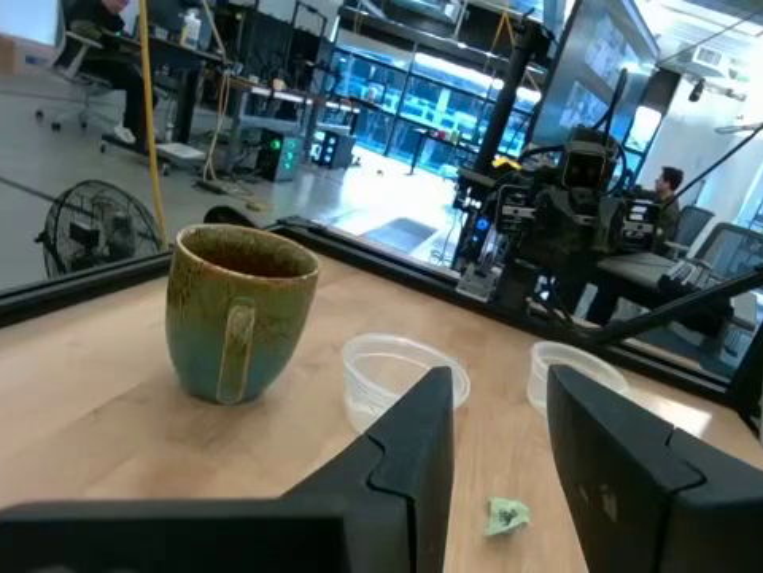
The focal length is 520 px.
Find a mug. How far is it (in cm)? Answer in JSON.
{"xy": [234, 343], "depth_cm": 33.4}
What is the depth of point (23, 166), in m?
2.973
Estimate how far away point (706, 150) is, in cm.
489.0
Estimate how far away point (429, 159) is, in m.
4.849
